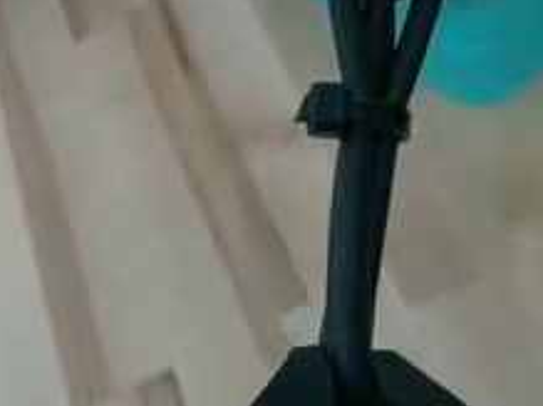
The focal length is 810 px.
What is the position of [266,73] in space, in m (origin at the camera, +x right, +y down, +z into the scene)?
(-0.002, -0.057, 0.358)

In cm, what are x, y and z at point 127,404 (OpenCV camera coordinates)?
(-5.4, 7.6, 29.7)

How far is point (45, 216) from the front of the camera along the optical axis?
35.4 cm

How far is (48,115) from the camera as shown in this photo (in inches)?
15.15

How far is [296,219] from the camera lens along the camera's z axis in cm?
31.6

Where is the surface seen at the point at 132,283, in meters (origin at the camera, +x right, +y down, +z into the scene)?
(-0.056, 0.033, 0.323)

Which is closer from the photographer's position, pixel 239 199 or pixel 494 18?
pixel 494 18

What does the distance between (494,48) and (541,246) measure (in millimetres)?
72

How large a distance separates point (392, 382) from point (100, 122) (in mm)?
301

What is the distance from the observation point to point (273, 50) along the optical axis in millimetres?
363

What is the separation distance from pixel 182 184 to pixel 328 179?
63 mm

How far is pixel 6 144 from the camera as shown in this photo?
0.38 meters

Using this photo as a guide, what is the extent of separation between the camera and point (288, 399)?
3.40 inches

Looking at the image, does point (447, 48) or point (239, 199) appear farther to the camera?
point (239, 199)

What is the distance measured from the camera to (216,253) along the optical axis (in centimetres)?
31.9

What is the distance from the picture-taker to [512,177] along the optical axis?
298 mm

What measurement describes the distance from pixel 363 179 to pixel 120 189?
10.17 inches

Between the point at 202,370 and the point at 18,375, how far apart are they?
79mm

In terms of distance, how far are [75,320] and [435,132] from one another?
16.2 centimetres

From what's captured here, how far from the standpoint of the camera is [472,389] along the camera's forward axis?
26.4 centimetres
